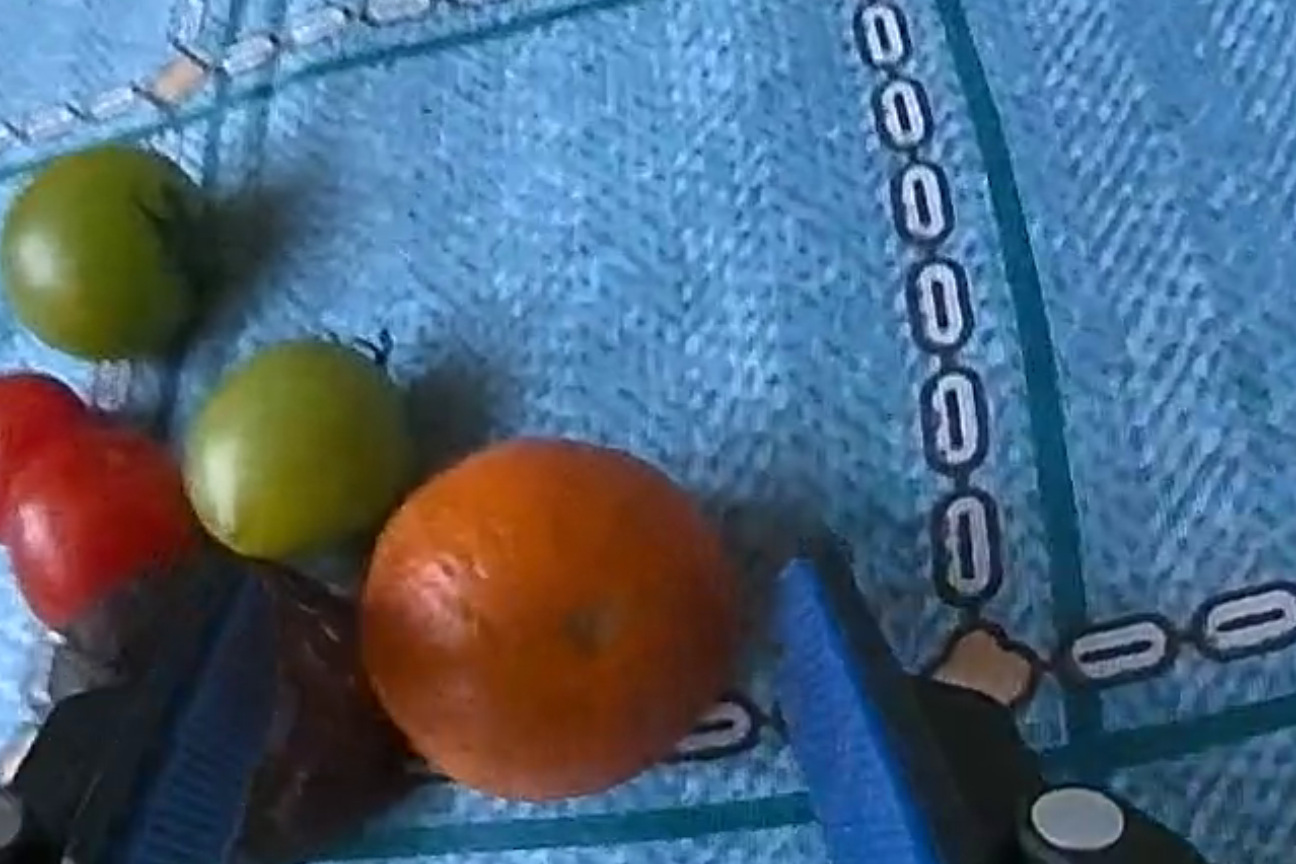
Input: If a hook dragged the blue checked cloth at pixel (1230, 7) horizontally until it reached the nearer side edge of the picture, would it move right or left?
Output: Right.
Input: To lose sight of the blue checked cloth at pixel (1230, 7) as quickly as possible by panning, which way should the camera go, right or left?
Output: Left.
